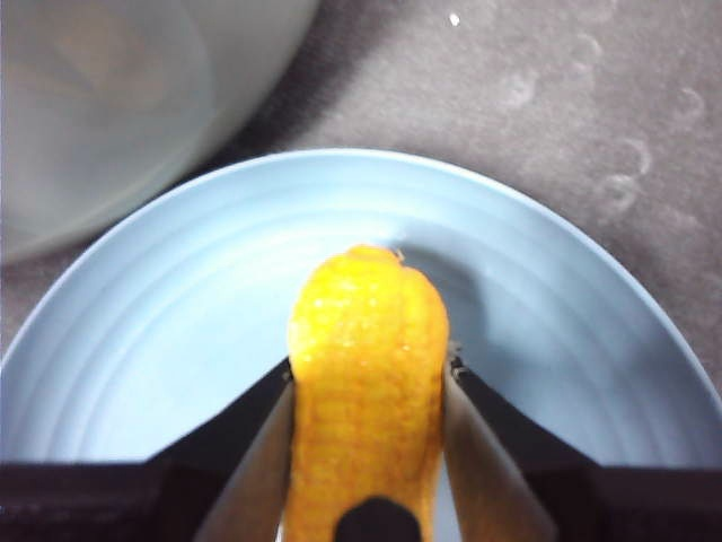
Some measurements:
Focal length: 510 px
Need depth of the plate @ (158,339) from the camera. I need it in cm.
16.0
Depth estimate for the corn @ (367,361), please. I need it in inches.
4.2
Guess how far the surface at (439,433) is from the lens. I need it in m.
0.116
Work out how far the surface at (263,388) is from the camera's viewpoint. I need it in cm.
10.8
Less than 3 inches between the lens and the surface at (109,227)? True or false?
False.
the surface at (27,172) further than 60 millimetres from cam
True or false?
True.
